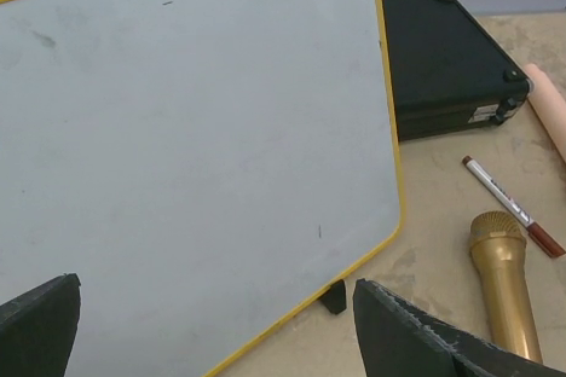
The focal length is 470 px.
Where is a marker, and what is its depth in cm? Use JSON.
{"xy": [539, 236], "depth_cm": 48.3}
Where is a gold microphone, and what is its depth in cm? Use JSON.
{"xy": [498, 242], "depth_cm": 42.8}
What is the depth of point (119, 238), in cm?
28.1
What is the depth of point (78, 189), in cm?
25.9
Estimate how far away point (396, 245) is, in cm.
46.2
